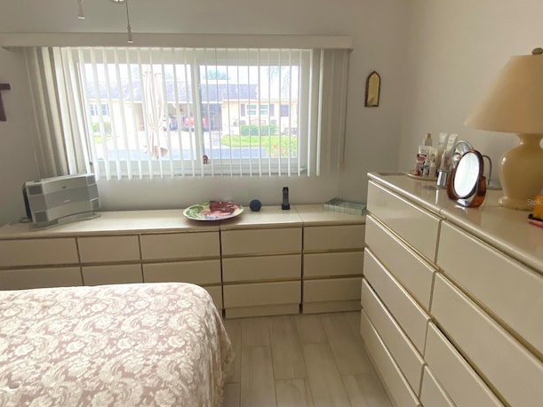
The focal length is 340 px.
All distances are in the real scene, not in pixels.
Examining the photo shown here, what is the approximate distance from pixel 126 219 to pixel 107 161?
0.45 metres

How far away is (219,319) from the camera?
168 centimetres

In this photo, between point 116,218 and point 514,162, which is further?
point 116,218

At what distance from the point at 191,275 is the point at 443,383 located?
158 cm

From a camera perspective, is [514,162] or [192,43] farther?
[192,43]

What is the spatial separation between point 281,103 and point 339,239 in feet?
3.43

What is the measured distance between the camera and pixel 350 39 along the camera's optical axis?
7.31 ft

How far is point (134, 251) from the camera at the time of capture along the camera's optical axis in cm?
220

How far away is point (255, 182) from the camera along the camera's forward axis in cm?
258

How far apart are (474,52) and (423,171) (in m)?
0.70

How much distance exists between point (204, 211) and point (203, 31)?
122 cm

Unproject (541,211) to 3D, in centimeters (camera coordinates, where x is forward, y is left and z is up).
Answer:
(102, -83, -2)

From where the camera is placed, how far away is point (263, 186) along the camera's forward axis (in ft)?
8.52

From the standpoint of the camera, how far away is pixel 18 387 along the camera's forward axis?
1026 mm

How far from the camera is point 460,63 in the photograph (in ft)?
6.09

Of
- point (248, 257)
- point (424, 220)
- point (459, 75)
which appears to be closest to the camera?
point (424, 220)

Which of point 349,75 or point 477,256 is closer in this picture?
point 477,256

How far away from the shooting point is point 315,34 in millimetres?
2310

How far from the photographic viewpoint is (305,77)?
93.8 inches

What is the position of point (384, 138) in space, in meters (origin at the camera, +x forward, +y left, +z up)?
(2.57, -0.87, 0.50)

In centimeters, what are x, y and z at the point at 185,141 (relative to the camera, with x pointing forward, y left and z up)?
(243, 62, 45)

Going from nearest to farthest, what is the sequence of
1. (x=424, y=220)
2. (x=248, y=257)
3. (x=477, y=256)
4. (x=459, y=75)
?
1. (x=477, y=256)
2. (x=424, y=220)
3. (x=459, y=75)
4. (x=248, y=257)

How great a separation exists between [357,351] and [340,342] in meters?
0.12
